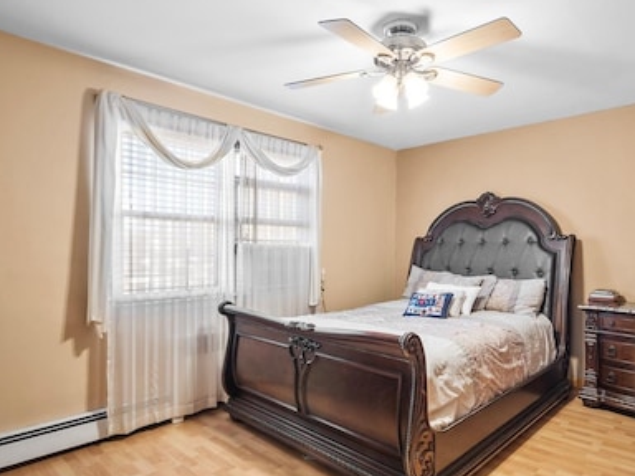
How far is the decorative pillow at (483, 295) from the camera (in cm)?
394.1
